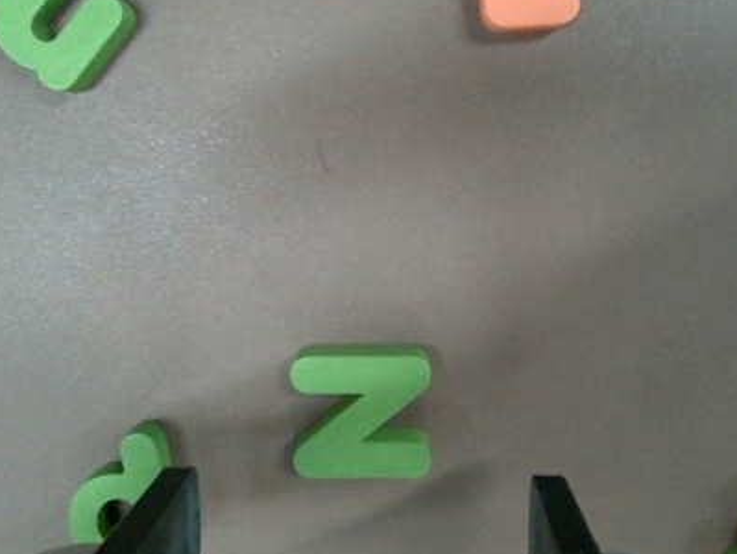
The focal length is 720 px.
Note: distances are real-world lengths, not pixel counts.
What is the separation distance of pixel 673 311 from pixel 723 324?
0.013 m

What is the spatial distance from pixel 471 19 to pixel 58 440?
137 mm

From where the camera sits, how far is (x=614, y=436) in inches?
6.71

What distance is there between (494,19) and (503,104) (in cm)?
1.9

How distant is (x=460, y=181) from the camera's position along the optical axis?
6.33 inches

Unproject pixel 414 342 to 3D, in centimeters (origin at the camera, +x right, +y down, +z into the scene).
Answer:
(1.1, 1.5, 16.8)

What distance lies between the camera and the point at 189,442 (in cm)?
17.4

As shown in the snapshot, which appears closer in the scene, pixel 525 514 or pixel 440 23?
pixel 440 23

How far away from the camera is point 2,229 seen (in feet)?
0.546

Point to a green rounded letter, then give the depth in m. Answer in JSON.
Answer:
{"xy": [120, 482], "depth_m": 0.170}

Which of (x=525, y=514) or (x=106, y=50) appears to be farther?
(x=525, y=514)

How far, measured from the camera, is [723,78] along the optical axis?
0.154 m

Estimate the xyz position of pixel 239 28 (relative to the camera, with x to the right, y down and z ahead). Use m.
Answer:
(-0.028, -0.054, 0.156)

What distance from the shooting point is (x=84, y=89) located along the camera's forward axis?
0.522 ft

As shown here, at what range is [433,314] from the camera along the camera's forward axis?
0.547 feet

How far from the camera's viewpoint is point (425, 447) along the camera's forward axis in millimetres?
166
